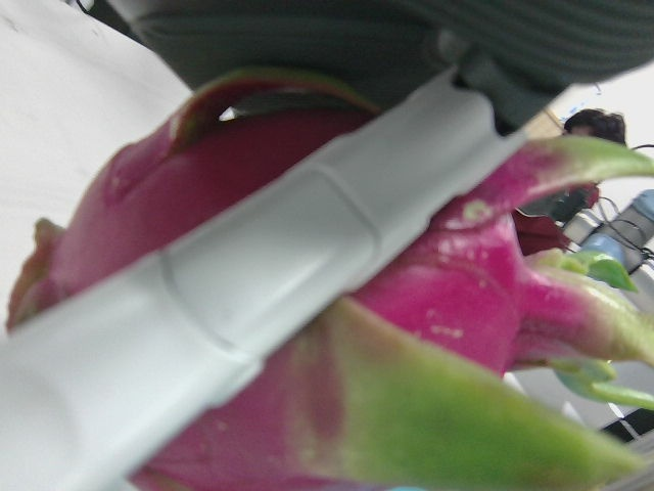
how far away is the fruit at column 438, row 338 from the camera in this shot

about 0.082 m

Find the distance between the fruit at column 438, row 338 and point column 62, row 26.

about 0.650 m

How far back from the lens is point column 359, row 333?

about 0.077 m

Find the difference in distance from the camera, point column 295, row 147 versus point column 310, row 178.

about 0.023 m

